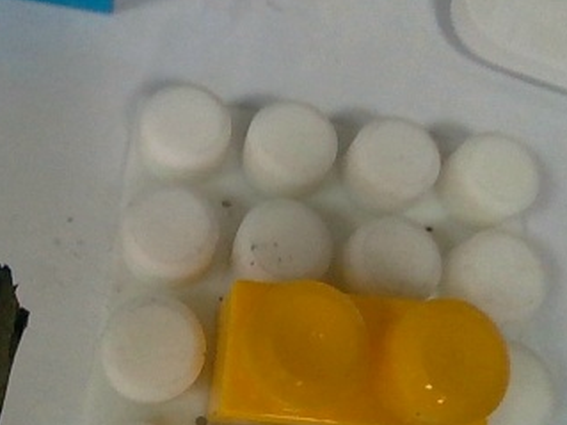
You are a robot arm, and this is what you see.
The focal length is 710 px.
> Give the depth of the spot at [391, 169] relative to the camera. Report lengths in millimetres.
215 millimetres
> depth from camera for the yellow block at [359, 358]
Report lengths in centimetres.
15.7 centimetres
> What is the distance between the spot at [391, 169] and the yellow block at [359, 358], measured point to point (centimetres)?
7.5 centimetres
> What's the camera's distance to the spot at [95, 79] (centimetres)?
23.0 centimetres
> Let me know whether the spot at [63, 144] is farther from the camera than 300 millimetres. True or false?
false
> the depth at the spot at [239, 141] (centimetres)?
22.9 centimetres
